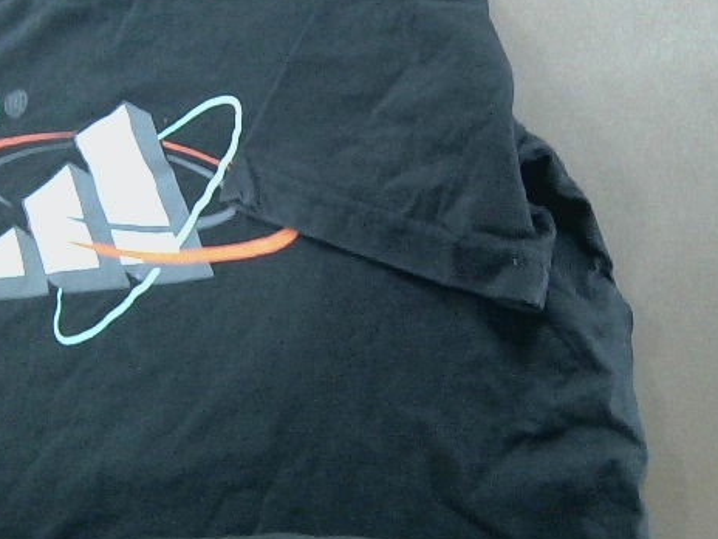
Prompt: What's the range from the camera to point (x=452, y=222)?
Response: 32.7 centimeters.

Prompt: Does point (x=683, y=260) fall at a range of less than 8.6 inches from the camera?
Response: No.

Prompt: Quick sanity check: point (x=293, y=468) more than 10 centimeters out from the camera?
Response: Yes.

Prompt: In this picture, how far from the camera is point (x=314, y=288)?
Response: 35.5 centimeters.

